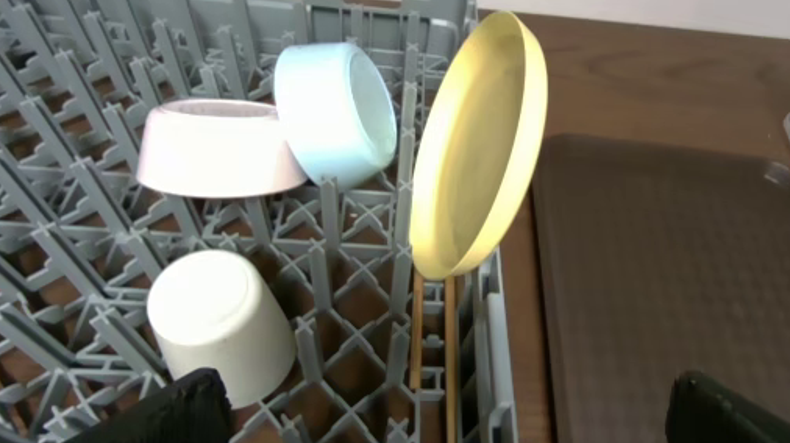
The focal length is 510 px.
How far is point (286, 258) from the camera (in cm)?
38.4
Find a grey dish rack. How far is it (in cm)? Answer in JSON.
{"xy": [61, 248], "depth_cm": 30.6}
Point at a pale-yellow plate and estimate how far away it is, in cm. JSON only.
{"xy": [481, 139], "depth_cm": 36.8}
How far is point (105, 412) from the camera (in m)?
0.320
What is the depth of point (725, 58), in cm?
66.7
